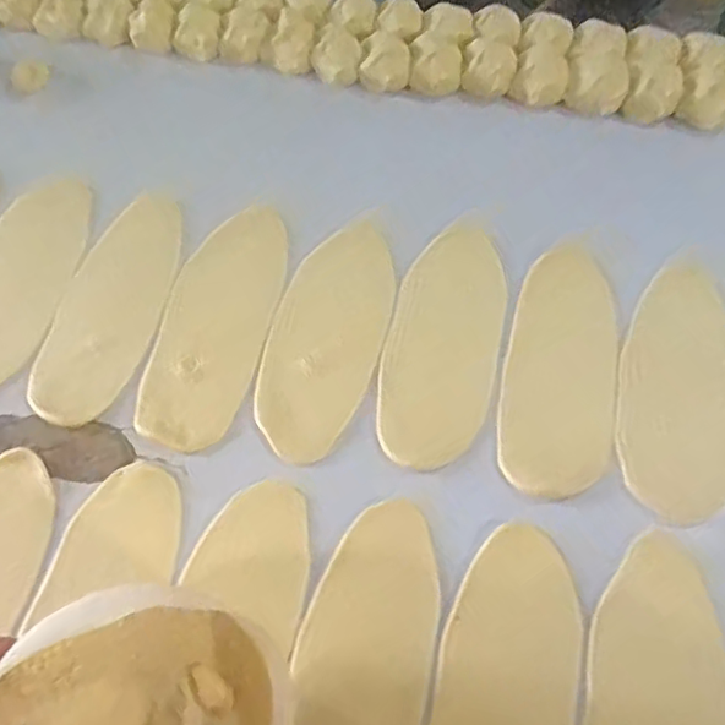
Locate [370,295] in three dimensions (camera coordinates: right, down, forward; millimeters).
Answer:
(7, -56, 592)

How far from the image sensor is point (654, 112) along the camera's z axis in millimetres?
683

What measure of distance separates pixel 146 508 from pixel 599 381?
1.185ft

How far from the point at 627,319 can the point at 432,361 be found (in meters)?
0.168

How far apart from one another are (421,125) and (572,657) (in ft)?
1.636

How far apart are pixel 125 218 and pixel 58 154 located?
0.149m

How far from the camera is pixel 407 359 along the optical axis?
22.43 inches

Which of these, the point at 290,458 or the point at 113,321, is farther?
the point at 113,321

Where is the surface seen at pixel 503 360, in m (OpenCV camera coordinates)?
(0.115, -0.001, 0.573)

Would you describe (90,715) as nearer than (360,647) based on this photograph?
Yes

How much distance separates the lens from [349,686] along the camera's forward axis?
463 millimetres

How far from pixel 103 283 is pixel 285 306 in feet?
0.539

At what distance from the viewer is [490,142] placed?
2.263 ft

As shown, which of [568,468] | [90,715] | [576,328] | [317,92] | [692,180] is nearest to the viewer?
[90,715]

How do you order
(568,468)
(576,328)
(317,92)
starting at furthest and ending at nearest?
(317,92) → (576,328) → (568,468)

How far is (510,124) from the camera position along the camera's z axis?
27.25 inches

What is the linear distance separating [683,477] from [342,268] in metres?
0.314

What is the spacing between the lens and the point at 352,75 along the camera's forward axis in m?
0.709

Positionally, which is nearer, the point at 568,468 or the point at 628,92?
the point at 568,468

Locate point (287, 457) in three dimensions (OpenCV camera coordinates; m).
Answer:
(-0.057, 0.072, 0.535)

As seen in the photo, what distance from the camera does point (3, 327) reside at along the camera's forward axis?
600 mm

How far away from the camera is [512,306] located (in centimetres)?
59.6

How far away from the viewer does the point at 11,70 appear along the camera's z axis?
2.407 ft
